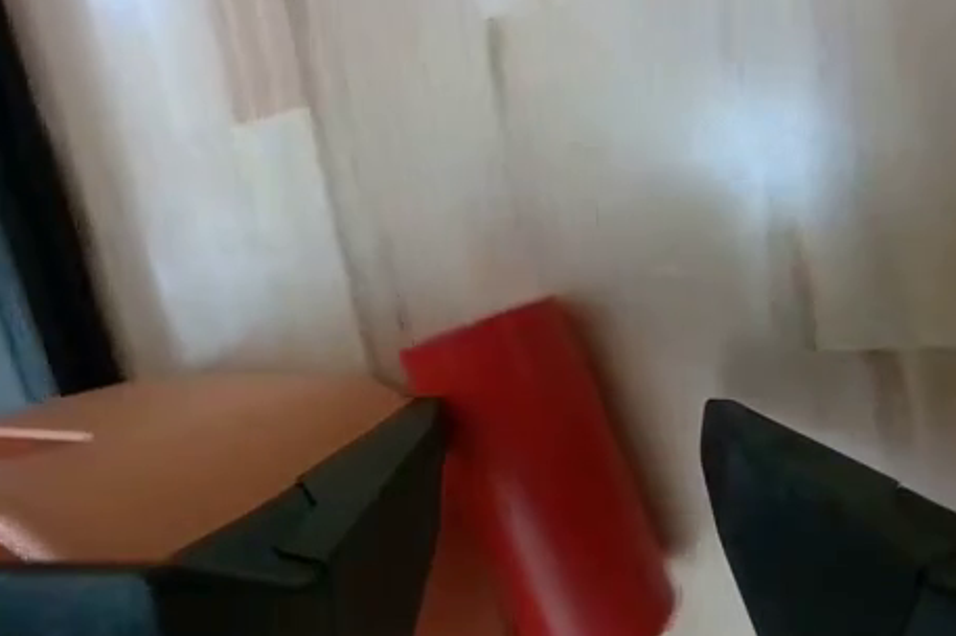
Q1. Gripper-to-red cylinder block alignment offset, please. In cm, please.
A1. left by 0.6 cm and down by 0.9 cm

